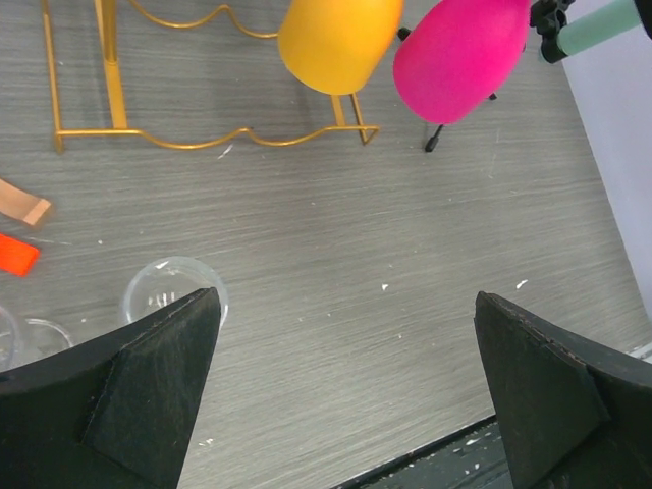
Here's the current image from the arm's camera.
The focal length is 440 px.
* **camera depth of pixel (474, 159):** 65.3 centimeters.
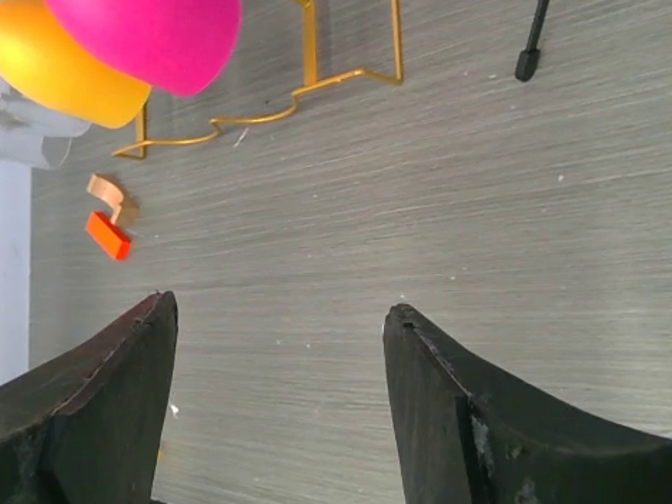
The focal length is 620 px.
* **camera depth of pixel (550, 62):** 43.1 centimeters.
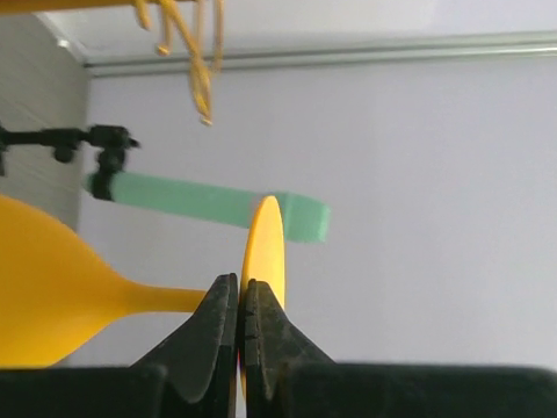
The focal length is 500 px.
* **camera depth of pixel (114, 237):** 85.1 centimeters.
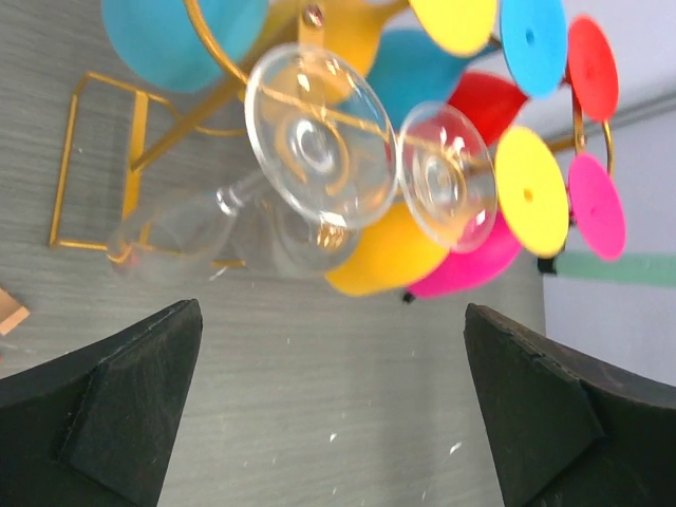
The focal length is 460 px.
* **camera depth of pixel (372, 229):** 32.1 centimeters.
